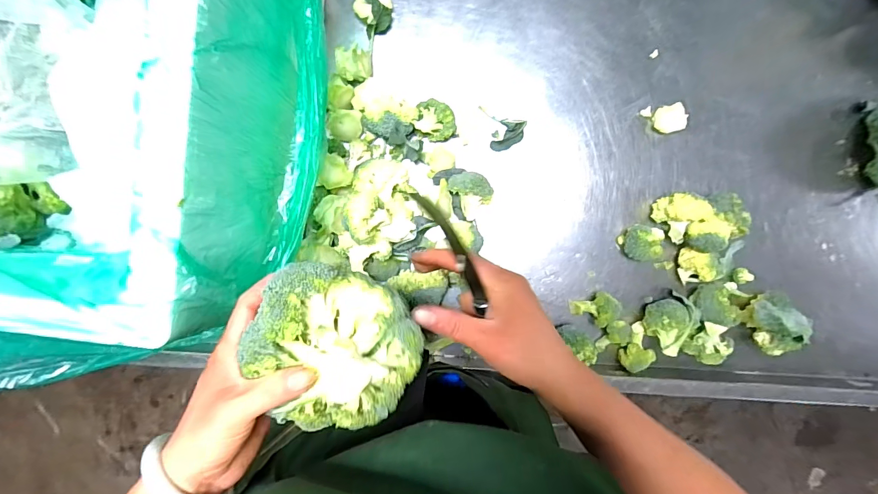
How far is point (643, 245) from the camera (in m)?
0.488
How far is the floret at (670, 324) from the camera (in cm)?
50.8
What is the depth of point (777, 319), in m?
0.468
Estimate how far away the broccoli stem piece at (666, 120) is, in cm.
51.0
